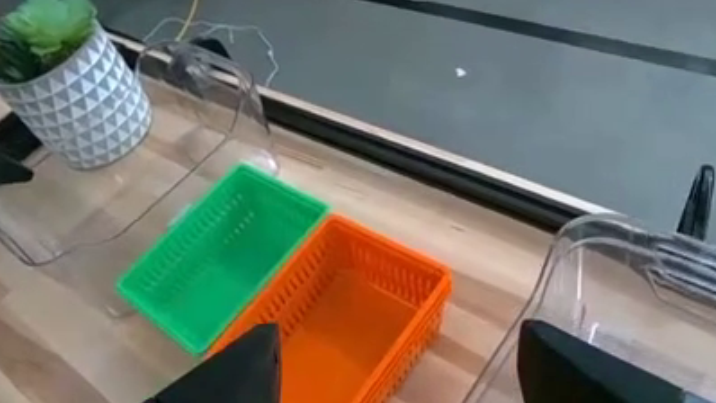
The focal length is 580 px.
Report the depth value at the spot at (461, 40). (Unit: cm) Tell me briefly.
224.0 cm from the camera.
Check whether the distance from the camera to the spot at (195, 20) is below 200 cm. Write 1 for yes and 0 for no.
0
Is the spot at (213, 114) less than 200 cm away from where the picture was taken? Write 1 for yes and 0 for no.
1
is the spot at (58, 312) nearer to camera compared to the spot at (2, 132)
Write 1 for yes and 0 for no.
1
